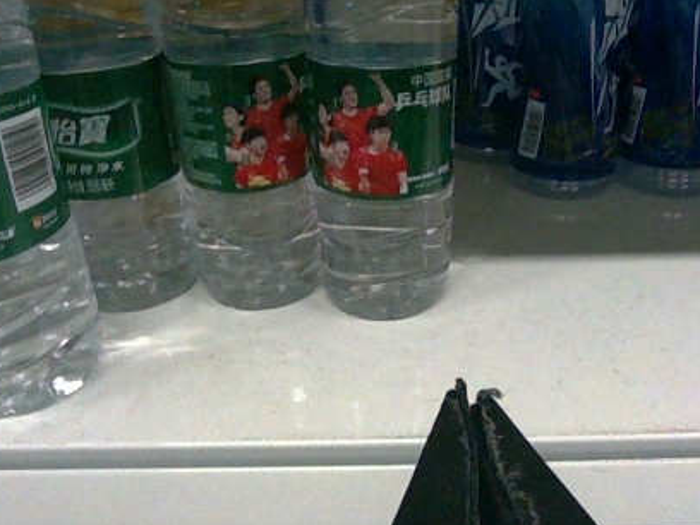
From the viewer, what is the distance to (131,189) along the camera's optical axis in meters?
0.30

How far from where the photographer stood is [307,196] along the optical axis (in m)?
0.31

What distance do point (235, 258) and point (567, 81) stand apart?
0.22 meters

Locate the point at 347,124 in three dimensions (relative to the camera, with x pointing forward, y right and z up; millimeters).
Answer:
(269, -1, 55)

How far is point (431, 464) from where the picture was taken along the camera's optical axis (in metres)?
0.08

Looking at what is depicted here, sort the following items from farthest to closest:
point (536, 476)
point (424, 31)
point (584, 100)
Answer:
point (584, 100) → point (424, 31) → point (536, 476)

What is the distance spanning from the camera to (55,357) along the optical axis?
0.27m

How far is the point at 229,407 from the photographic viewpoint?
10.73 inches

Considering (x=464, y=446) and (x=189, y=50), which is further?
(x=189, y=50)

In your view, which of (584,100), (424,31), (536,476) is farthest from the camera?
(584,100)

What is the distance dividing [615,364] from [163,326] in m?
0.20

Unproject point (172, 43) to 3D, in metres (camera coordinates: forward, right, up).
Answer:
(0.273, -0.069, 0.086)

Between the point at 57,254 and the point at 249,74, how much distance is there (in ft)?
0.33

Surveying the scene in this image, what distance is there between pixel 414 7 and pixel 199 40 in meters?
0.08

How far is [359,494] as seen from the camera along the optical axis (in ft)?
0.83

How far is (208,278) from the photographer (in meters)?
0.33

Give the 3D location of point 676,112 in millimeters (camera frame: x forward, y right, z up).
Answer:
(399, 199, 92)

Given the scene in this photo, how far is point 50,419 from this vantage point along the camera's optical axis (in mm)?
270

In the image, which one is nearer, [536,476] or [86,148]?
[536,476]

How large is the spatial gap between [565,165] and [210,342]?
241mm

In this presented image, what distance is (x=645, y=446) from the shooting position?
246 millimetres

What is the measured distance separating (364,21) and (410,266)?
10.8cm

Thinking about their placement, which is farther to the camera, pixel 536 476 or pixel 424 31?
pixel 424 31
